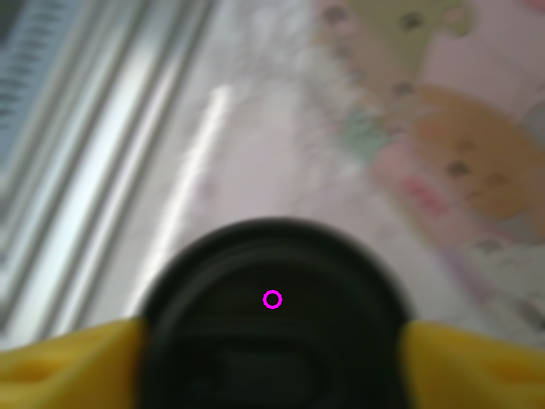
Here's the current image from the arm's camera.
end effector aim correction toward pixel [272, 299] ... Left 0 mm, up 10 mm.
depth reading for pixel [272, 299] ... 91 mm.
